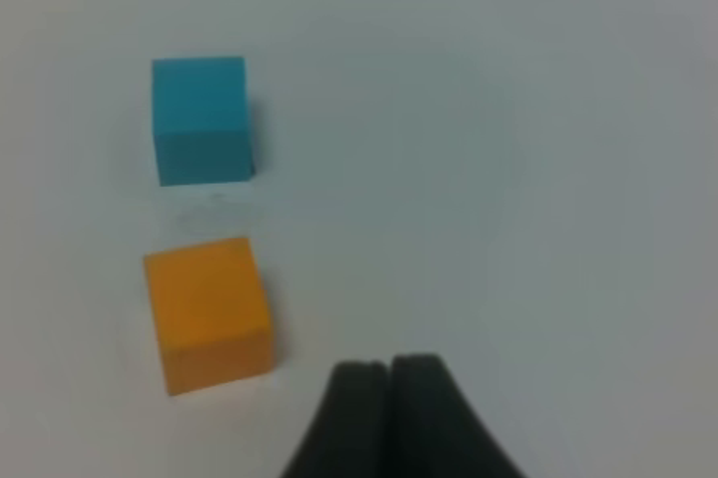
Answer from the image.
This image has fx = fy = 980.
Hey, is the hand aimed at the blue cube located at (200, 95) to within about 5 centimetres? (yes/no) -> No.
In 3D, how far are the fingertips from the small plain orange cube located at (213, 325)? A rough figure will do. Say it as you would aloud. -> Twenty-four centimetres.
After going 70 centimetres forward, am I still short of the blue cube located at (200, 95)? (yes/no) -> No.
